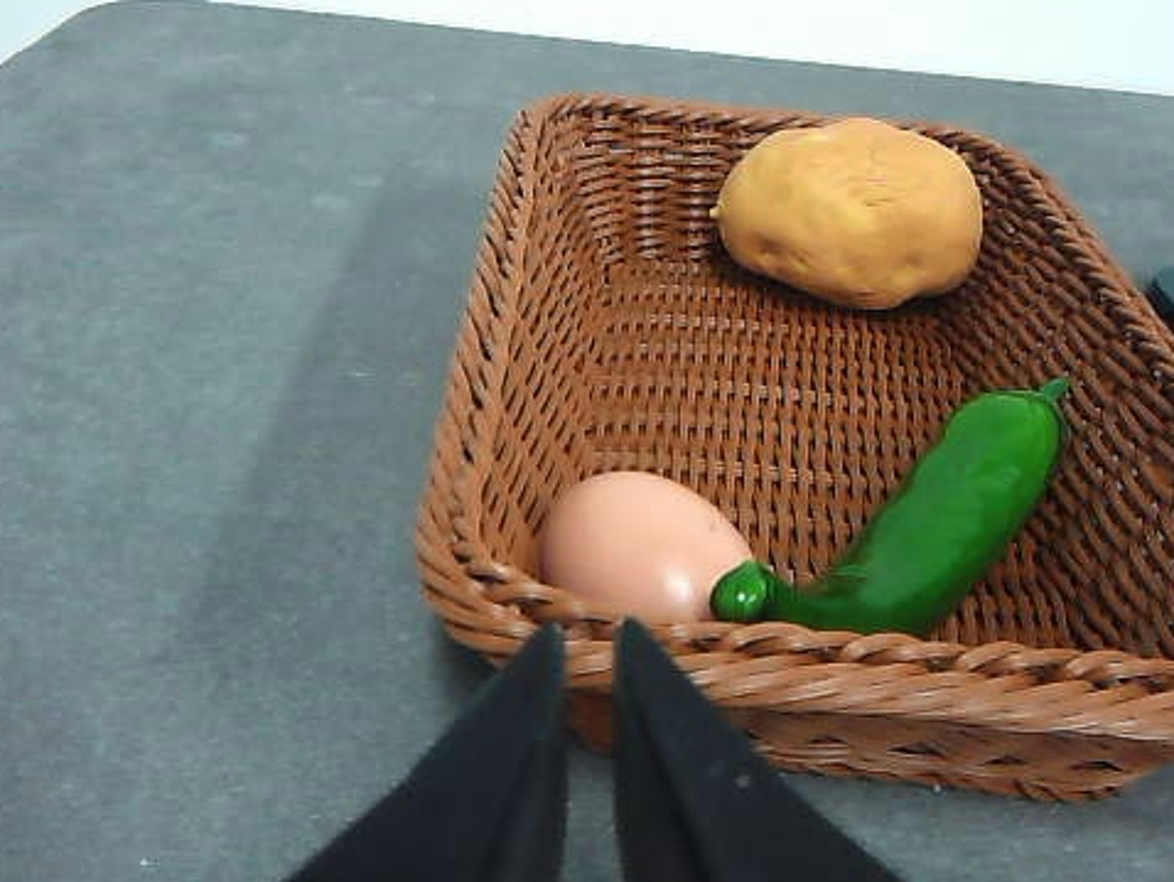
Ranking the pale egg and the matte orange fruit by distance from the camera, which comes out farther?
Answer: matte orange fruit
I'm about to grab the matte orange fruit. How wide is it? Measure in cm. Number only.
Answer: 9.1
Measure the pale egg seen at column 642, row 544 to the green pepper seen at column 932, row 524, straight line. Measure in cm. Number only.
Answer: 8.1
